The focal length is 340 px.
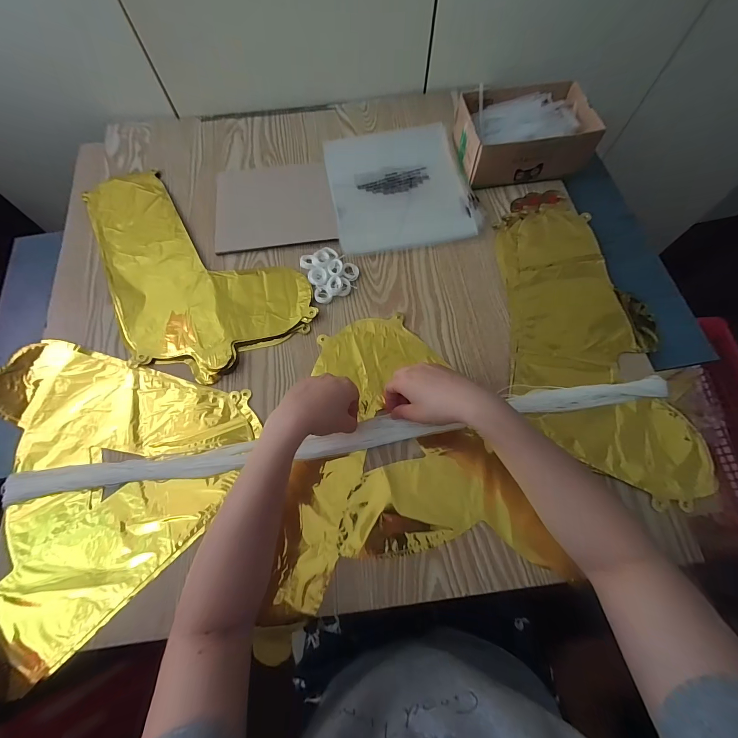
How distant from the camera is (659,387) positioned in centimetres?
42.4

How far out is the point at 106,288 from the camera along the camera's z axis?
0.49 meters

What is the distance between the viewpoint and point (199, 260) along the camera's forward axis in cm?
50.5

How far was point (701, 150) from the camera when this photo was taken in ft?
3.36

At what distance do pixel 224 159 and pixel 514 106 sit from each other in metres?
0.48

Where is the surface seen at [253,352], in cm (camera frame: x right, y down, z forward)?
(-15.8, -2.2, 45.3)

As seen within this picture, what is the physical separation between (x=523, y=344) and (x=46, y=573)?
623mm

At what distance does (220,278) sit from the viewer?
49.2 centimetres

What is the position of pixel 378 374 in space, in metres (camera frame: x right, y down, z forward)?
(0.011, 0.009, 0.440)

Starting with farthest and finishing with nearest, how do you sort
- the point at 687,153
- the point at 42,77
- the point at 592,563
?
the point at 687,153
the point at 42,77
the point at 592,563

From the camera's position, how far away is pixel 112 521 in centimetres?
37.1

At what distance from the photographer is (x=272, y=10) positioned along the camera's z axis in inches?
21.12

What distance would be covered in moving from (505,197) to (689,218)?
996 mm

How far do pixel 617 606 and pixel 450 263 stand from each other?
0.43 m

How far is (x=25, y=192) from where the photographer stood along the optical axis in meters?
0.83

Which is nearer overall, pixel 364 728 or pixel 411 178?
pixel 364 728

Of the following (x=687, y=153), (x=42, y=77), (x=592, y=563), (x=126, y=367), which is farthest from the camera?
(x=687, y=153)

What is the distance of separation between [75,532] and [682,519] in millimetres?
676

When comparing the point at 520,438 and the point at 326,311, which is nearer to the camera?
the point at 520,438

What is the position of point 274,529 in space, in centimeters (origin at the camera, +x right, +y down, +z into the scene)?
(-9.1, 15.4, 31.5)

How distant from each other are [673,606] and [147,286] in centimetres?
68.1

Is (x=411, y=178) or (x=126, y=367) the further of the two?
(x=411, y=178)

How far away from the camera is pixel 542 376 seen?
1.431ft
